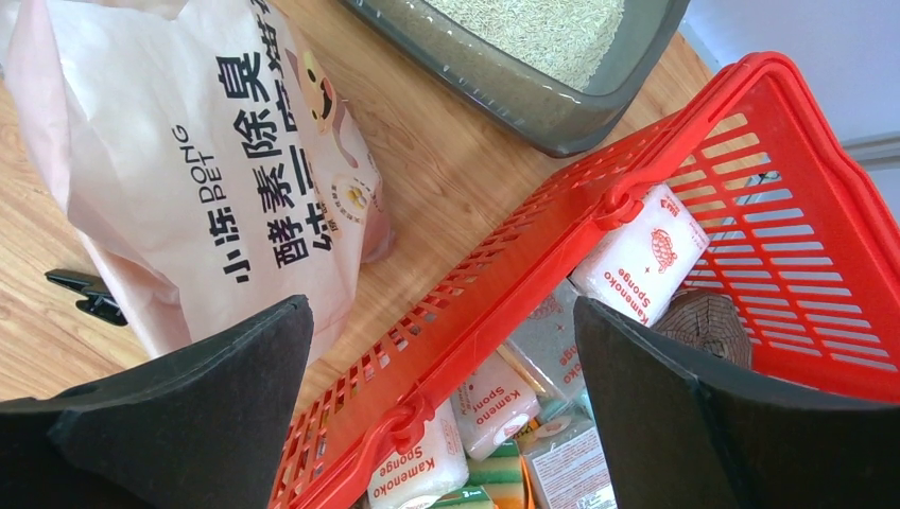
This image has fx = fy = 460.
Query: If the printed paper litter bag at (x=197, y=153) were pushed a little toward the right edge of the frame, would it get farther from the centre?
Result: no
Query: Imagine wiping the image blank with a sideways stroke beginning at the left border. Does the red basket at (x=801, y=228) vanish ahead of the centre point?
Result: no
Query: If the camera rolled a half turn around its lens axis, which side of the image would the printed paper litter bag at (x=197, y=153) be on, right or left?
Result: right
